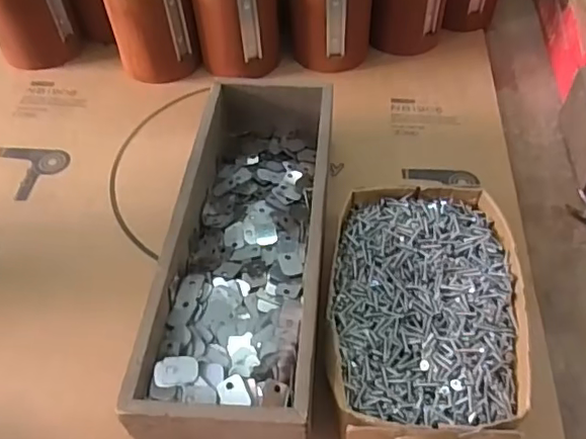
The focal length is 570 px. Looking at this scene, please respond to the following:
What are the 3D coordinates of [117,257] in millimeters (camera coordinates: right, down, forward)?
(-133, 29, 440)

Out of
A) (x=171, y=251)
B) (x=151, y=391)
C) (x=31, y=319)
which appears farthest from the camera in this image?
(x=31, y=319)

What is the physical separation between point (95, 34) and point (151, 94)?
0.392 feet

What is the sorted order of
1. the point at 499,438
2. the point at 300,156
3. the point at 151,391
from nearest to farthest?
the point at 499,438, the point at 151,391, the point at 300,156

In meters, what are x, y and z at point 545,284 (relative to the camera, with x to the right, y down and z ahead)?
(0.191, 0.049, 0.423)

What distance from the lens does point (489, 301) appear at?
0.35 metres

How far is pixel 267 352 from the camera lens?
1.133 ft

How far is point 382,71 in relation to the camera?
57.3cm

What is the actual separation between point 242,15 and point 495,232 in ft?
0.97

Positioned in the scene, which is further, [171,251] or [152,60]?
[152,60]

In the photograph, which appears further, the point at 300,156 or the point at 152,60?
the point at 152,60

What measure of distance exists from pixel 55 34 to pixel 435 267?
0.43 m

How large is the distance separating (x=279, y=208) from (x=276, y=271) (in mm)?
69

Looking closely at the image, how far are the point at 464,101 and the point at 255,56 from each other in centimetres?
20.7

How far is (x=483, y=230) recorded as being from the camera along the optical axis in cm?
38.6

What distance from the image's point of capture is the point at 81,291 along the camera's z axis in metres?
0.42

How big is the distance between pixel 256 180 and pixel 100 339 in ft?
0.54

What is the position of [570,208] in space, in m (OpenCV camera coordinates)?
(0.231, -0.009, 0.463)

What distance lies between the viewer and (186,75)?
0.58m

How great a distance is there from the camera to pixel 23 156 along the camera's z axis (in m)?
0.50

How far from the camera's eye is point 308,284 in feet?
1.14

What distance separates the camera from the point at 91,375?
378 millimetres

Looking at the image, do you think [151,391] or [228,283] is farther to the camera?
[228,283]
